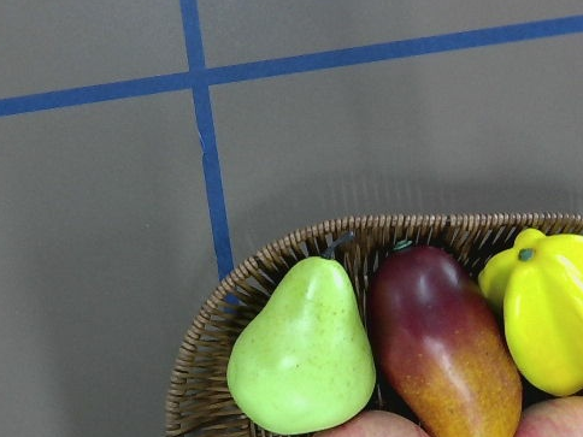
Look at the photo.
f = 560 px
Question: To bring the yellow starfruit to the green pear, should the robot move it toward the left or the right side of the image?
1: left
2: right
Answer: 1

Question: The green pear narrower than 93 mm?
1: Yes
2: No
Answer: 1

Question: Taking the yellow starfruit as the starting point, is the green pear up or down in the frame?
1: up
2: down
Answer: 2

